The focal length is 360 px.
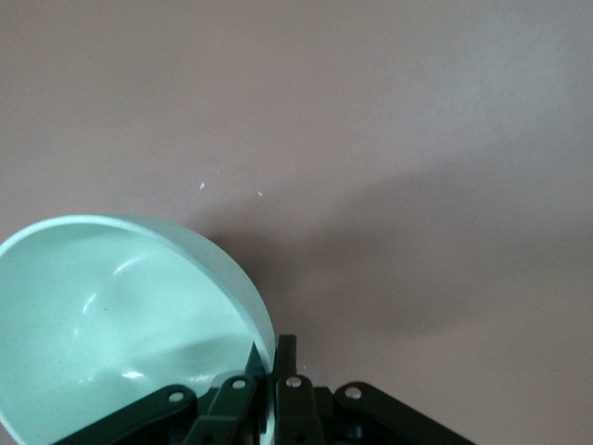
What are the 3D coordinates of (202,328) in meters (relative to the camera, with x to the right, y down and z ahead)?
(-0.052, 0.057, 0.194)

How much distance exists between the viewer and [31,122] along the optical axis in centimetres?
35.6

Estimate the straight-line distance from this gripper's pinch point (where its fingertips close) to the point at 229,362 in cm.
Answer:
4.2

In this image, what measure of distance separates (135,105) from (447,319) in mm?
338

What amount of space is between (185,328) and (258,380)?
0.09 meters

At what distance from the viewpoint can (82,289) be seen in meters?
0.18

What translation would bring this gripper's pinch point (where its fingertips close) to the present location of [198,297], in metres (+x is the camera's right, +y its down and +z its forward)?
(-0.043, -0.021, 0.028)

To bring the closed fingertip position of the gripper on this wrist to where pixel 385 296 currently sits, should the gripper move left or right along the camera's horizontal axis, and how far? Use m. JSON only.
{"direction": "right", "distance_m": 0.085}

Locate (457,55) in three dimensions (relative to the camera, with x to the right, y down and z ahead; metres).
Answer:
(0.120, -0.128, 0.270)

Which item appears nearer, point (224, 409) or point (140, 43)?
point (224, 409)

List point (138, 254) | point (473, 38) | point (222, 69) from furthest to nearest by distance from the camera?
point (222, 69), point (473, 38), point (138, 254)

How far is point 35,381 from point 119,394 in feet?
0.13

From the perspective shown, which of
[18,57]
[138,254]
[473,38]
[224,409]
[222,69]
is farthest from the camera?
[18,57]

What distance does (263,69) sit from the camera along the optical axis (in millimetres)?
303

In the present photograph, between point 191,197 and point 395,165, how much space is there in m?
0.18

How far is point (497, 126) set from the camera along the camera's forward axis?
271 millimetres

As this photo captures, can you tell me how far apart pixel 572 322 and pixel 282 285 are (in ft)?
0.77

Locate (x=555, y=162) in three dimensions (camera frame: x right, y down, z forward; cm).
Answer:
(19.3, -4.6, 26.7)

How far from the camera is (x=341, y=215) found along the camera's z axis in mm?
307

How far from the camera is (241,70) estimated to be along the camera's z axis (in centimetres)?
30.7

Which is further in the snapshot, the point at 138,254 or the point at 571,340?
the point at 571,340

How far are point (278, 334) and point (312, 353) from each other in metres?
0.04

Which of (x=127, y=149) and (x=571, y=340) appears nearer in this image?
(x=571, y=340)

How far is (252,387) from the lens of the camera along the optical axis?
0.377 feet

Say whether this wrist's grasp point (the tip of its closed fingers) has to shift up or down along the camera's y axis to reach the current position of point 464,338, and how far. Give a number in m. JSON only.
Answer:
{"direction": "down", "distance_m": 0.036}

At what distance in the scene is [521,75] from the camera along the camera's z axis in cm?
26.2

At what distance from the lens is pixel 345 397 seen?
0.11 m
